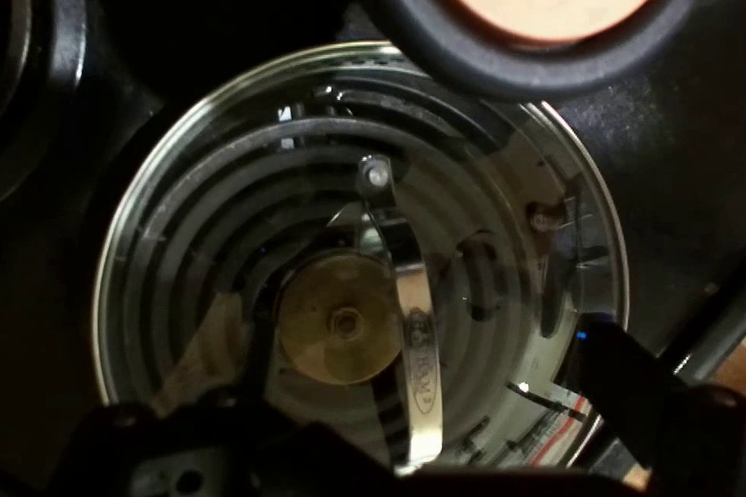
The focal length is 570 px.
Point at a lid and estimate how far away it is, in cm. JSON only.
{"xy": [350, 226], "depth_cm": 25.0}
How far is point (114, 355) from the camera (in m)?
0.230
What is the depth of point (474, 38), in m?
0.106
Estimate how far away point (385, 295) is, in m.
0.251
